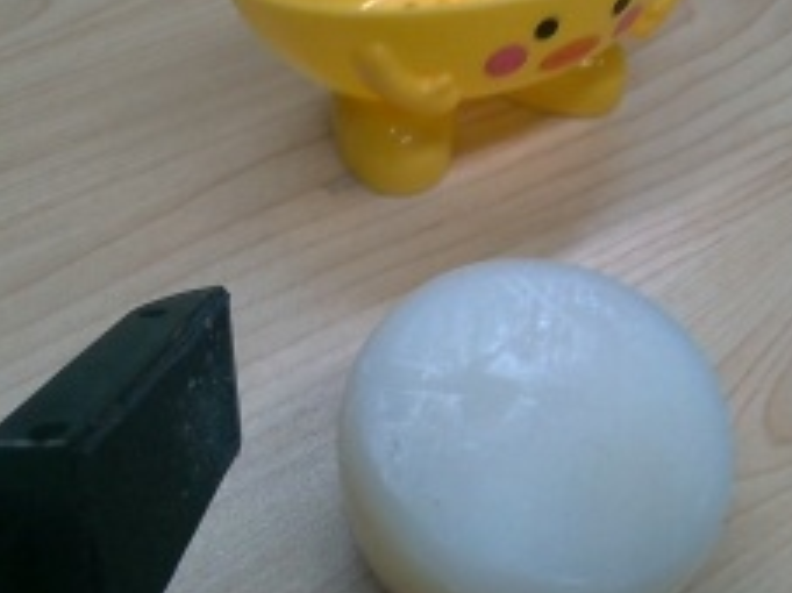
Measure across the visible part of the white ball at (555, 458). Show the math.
Real span ≈ 6.1 cm
Edges: (340, 458), (730, 458)
Span in pixels = 730 − 340 = 390 px
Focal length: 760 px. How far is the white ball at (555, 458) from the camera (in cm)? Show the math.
Depth = focal length × real span ÷ span in pixels = 760 × 6.1 ÷ 390 = 11.9 cm
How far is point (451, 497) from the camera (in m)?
0.111
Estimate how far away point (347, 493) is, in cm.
11.8
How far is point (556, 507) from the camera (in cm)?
11.0
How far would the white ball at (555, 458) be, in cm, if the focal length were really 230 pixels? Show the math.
Depth = focal length × real span ÷ span in pixels = 230 × 6.1 ÷ 390 = 3.6 cm
